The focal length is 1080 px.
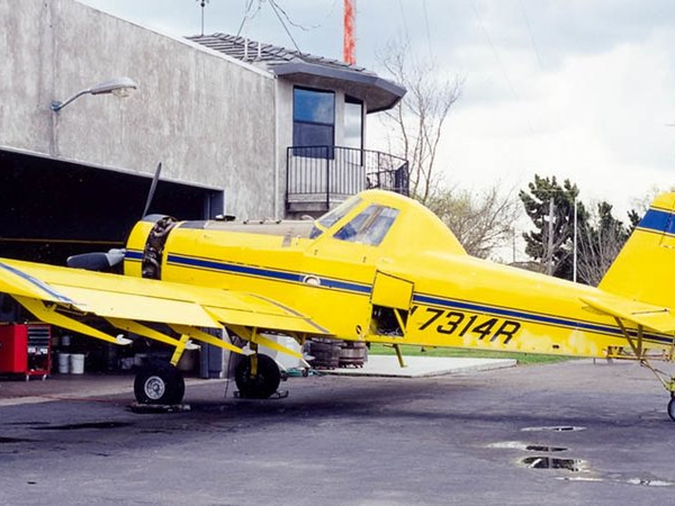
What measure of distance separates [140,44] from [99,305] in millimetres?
7862

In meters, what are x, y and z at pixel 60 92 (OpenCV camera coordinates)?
(-4.25, -2.46, 16.50)

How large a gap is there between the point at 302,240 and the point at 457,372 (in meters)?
9.79

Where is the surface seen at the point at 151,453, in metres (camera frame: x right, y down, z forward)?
(-1.75, 1.89, 10.14)

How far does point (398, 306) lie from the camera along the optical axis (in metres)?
14.0

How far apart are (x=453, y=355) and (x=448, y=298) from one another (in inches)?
676

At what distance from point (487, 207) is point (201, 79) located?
1091 inches

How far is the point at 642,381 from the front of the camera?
68.2ft

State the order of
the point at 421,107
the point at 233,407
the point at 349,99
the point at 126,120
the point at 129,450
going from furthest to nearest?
the point at 421,107
the point at 349,99
the point at 126,120
the point at 233,407
the point at 129,450

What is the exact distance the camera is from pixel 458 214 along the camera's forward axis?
151ft

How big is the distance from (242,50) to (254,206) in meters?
5.59

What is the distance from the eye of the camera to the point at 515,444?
11156 millimetres

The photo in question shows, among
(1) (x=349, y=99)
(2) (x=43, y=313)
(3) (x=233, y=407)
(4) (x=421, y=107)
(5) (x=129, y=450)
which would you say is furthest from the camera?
(4) (x=421, y=107)

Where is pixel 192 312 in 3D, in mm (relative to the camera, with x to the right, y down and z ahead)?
(-1735, 709, 12947)

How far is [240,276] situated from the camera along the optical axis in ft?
49.3

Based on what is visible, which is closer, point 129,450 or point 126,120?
point 129,450

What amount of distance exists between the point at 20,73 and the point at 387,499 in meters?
10.3

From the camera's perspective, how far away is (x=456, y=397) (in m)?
17.0

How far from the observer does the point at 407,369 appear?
76.4 ft

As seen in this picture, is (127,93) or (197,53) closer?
(127,93)

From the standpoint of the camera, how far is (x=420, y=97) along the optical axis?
4250 cm

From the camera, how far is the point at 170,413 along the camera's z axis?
13804 millimetres

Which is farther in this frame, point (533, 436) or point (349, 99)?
point (349, 99)
